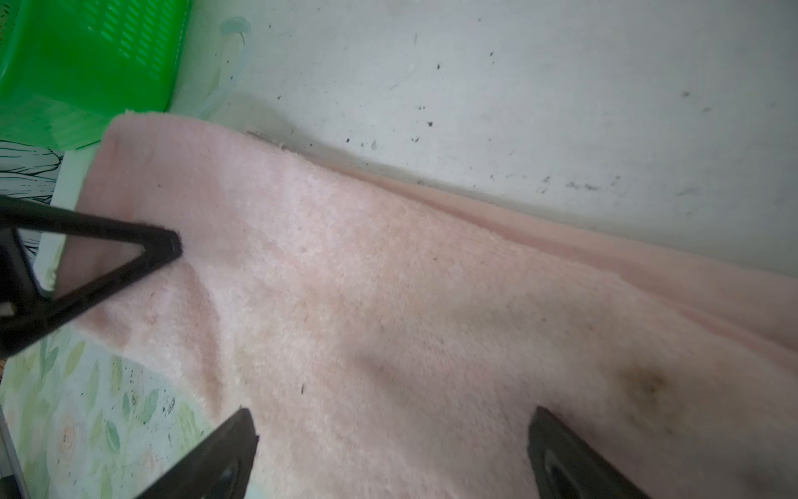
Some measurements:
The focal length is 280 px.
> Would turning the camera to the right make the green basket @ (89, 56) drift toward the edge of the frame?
Yes.
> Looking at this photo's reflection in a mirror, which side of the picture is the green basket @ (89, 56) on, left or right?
Right.
